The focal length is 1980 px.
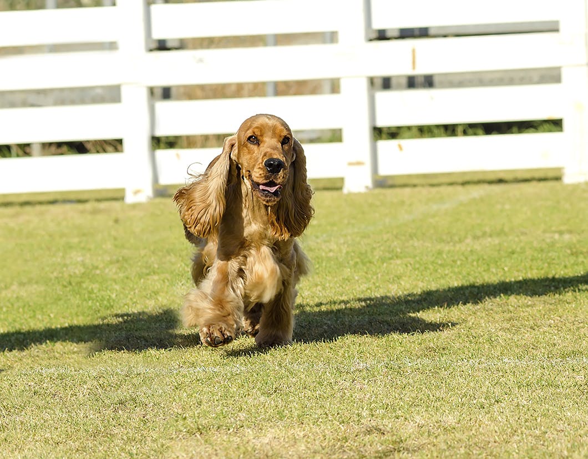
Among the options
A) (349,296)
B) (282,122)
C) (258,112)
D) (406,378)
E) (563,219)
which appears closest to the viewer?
(406,378)

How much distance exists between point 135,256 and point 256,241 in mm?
8955

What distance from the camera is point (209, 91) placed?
40.9m

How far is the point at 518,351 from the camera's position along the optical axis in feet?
34.4

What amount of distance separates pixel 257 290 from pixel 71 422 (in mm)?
2778

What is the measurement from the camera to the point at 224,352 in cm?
1112

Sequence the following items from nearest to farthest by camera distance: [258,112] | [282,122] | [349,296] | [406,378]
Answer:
[406,378] < [282,122] < [349,296] < [258,112]

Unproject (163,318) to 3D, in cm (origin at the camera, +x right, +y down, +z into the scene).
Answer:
(-92, 63, 1402)

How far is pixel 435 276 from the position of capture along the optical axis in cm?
1609

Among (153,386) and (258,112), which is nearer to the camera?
(153,386)

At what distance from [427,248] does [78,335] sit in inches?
254

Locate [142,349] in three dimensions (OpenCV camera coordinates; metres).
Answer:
(-0.91, 0.72, 11.85)

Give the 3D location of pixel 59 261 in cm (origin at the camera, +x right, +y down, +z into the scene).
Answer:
(-238, 33, 2006)

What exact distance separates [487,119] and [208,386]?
19.2 metres

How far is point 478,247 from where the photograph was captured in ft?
61.9

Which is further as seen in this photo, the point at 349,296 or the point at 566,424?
the point at 349,296

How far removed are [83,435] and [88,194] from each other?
24.3m

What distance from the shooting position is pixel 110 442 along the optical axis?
308 inches

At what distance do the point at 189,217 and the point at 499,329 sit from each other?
6.45 ft

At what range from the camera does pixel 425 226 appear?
71.7 feet

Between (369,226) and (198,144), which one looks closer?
(369,226)

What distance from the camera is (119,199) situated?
1175 inches

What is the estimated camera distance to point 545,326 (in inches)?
465
